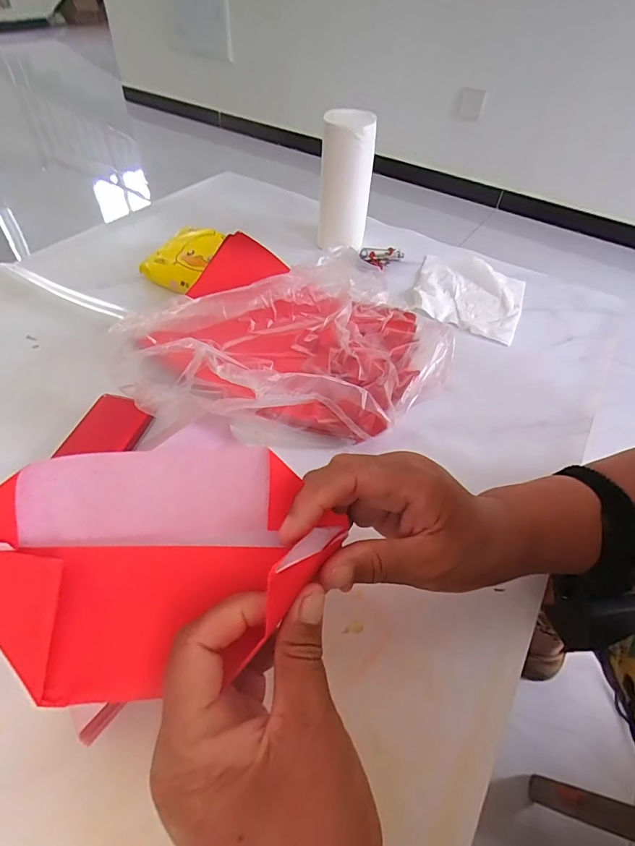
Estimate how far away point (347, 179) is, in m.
0.507
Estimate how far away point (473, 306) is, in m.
0.511
